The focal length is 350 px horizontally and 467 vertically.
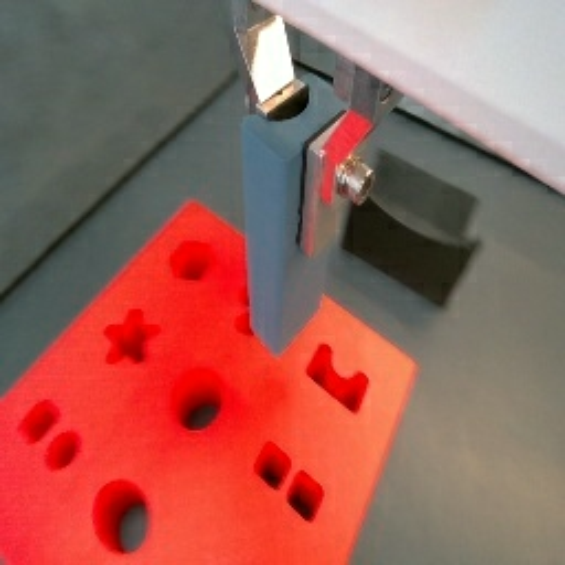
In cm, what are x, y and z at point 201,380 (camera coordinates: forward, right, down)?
(26.1, -5.6, 5.4)

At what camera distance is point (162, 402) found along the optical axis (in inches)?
9.39

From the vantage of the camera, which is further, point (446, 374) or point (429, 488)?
point (446, 374)

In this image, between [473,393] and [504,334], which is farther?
[504,334]

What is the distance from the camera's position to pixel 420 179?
392mm

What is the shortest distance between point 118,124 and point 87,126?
0.037 meters

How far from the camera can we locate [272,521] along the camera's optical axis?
0.209 meters

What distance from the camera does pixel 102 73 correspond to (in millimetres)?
386

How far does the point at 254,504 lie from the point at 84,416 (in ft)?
0.401

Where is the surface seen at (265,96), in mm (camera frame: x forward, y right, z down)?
(123, -4, -51)

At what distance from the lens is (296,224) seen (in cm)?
13.6

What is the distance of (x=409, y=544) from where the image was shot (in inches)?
9.92

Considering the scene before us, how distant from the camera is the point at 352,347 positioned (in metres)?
0.268

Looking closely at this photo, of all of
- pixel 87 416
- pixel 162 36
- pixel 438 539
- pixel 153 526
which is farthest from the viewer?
pixel 162 36

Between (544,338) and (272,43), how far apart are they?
0.365 metres

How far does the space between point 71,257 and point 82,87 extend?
14.1 centimetres

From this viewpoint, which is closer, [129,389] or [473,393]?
[129,389]

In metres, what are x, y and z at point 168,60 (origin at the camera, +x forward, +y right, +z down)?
(0.446, -0.139, -0.219)

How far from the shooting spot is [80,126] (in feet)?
1.235

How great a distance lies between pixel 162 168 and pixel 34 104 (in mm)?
135

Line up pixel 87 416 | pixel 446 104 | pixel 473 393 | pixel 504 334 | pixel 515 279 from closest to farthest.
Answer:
1. pixel 446 104
2. pixel 87 416
3. pixel 473 393
4. pixel 504 334
5. pixel 515 279

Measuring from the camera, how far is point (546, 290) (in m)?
0.371

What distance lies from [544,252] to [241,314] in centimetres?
36.1
